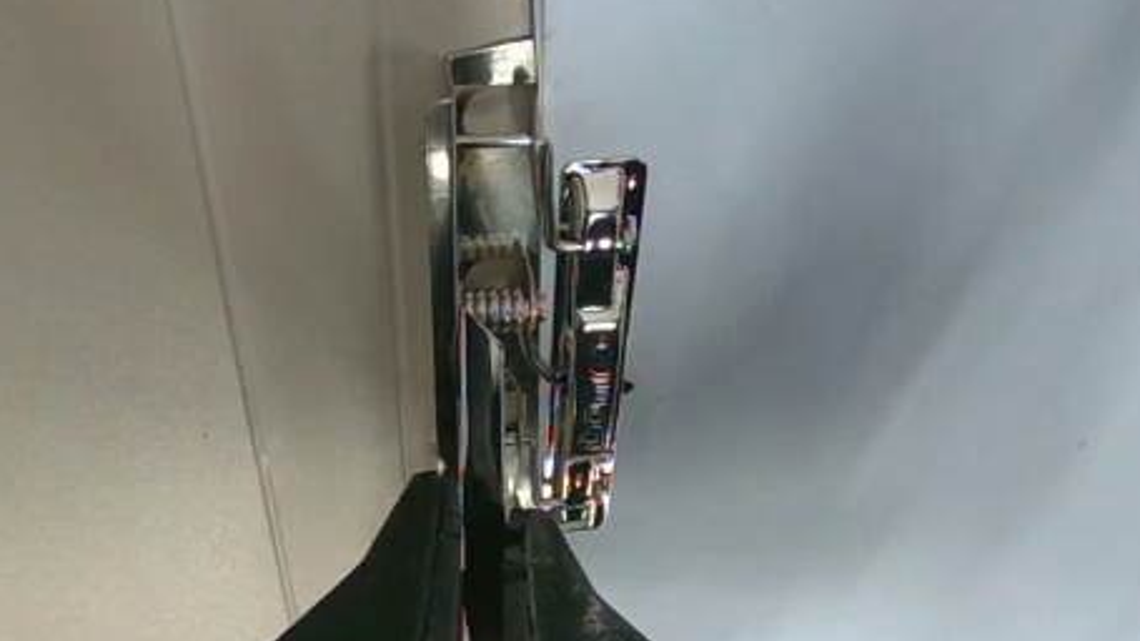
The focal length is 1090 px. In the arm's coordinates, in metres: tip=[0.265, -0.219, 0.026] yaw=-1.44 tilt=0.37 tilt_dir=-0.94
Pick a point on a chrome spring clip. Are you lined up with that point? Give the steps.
Chrome spring clip: at (570, 339)
Spot straight below the gripper: (472, 476)
Error right in the image ≈ 0.015 m
Error up in the image ≈ 0.019 m
Image right, in the arm's axes = (cos(yaw), sin(yaw)) = (cos(-1.44), sin(-1.44)) = (0.130, -0.991)
Image up, in the arm's axes = (-sin(yaw), cos(yaw)) = (0.991, 0.130)
Move = error right × image right + error up × image up = 0.015 × (0.130, -0.991) + 0.019 × (0.991, 0.130) = (0.021, -0.012) m
New position = tip + move = (0.265, -0.219) + (0.021, -0.012) = (0.286, -0.231) m
Distance to move = √(0.021² + (-0.012)²) = 0.024 m
Lined up (within 0.02 m)? 0.024 ≥ 0.02, so no
